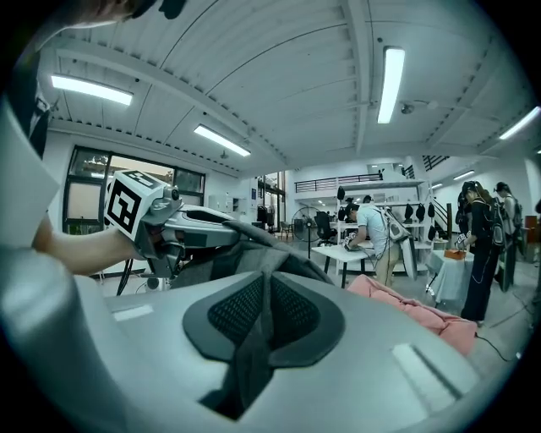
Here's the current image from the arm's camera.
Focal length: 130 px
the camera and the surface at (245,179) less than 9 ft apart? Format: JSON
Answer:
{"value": false}
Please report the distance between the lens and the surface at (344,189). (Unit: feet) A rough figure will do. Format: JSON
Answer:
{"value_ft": 8}
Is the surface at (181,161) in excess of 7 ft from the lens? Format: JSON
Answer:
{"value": true}
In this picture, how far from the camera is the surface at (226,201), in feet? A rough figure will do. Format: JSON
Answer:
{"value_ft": 12}
